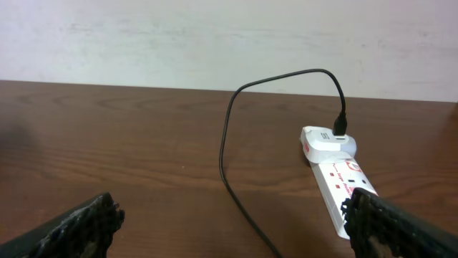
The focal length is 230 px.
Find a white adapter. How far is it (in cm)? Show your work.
Position in the image: (330, 149)
Edge pixels: (318, 186), (360, 169)
Size in pixels = sqrt((360 - 318)^2 + (186 - 169)^2) = 45 px
Actual size ≈ 6.7 cm
Distance = focal length * actual size / size in pixels = 230 * 6.7 / 45 = 34.2 cm
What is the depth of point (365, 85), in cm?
59.7
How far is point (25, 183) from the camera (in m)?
0.316
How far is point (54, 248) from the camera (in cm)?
6.0
